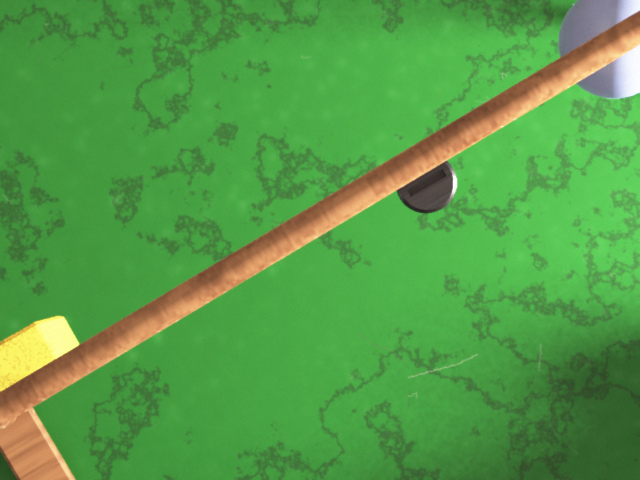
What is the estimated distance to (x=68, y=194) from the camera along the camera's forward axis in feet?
4.99

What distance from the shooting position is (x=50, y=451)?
150.9cm

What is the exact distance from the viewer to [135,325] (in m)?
1.18

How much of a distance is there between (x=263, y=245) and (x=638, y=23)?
0.21 meters

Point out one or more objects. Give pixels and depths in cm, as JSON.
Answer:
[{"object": "bolt", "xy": [430, 190], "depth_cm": 122.2}]

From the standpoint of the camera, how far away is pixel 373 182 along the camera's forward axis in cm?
118.0

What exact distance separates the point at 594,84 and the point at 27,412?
1.547ft

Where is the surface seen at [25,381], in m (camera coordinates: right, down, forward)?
(-0.143, 0.069, 1.182)

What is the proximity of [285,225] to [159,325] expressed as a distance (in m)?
0.08

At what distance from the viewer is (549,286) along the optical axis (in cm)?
152.1

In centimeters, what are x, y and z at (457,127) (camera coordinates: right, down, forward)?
(6.7, -5.5, 118.1)

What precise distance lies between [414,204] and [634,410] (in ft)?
1.17

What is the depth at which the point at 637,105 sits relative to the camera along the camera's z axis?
152.2 cm

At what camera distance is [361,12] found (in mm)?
1522

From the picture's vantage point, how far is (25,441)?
1509mm
